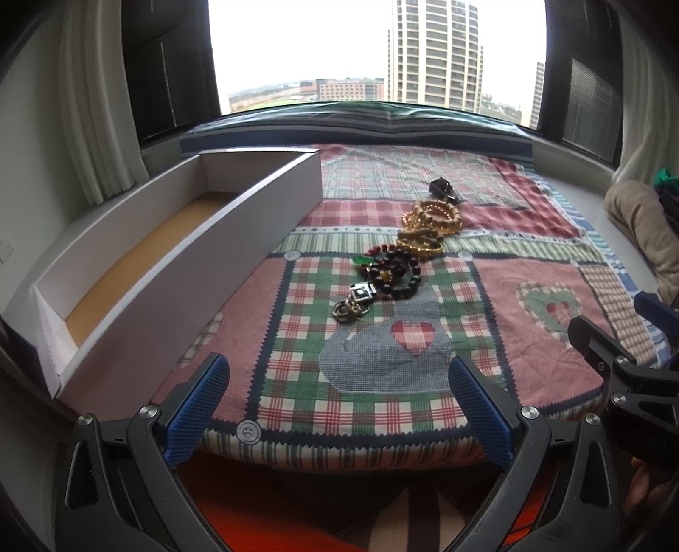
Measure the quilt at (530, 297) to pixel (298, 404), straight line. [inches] 12.2 inches
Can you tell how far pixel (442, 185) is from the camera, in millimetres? 458 millimetres
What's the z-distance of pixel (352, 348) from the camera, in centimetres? 24.4 centimetres
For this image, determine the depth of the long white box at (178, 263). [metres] 0.212 metres
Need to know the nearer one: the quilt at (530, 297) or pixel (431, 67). The quilt at (530, 297)
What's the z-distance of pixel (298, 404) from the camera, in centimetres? 20.4 centimetres
